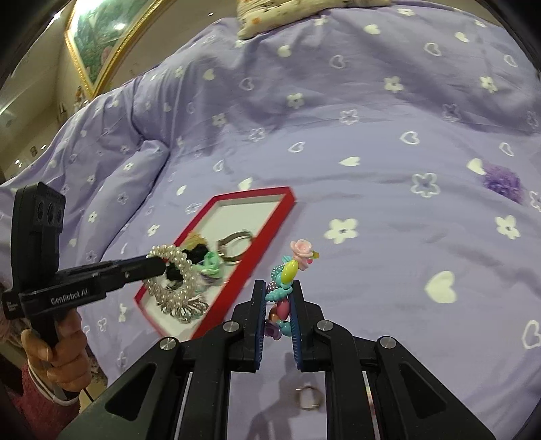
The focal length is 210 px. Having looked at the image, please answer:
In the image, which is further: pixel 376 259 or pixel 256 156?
pixel 256 156

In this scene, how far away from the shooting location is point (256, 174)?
46.6cm

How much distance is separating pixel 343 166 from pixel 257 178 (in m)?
0.20

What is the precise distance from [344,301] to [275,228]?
0.495 ft

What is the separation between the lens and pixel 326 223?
0.28 metres

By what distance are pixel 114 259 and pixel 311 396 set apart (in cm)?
64.5

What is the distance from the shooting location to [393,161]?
11.65 inches

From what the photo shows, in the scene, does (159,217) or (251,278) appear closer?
(251,278)

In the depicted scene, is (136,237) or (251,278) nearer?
(251,278)

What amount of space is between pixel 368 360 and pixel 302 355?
0.03m

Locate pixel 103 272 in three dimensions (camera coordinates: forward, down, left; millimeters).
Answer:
(121, 32, 134)

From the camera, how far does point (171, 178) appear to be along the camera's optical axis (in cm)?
67.5

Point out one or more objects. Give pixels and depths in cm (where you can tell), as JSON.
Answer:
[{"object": "small metal ring", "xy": [307, 399]}, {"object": "patterned pillow", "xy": [304, 13]}, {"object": "colourful bead bracelet", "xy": [287, 274]}, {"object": "tray", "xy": [270, 223], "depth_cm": 29.7}]

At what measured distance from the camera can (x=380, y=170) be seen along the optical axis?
29.6 cm

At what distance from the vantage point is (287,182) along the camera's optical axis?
0.39 metres

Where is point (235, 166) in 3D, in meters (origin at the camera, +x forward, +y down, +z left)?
(0.518, -0.173, 0.102)

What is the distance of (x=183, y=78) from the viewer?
0.49 m

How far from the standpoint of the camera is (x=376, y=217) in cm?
25.0
